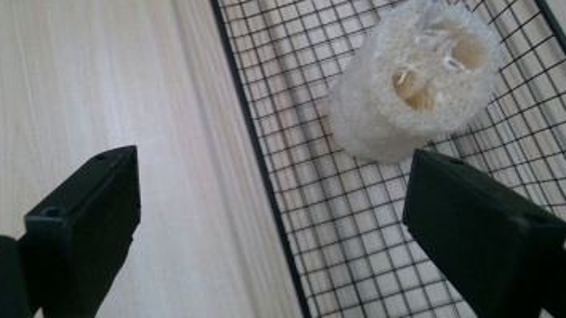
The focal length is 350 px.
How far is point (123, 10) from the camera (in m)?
0.275
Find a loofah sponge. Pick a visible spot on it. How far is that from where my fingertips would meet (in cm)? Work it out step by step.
Where the fingertips would meet: at (264, 165), depth ≈ 11.2 cm
Loofah sponge: at (413, 87), depth ≈ 15.5 cm
Ahead = object depth − fingertip depth = 15.5 − 11.2 = 4.3 cm
Right of the fingertips ≈ 7.0 cm
Down from the fingertips ≈ -3.2 cm
Distance = √(ahead² + right² + down²) = √(4.3² + 7.0² + (-3.2)²) = 8.8 cm
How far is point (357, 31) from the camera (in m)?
0.246
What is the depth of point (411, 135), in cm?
15.7
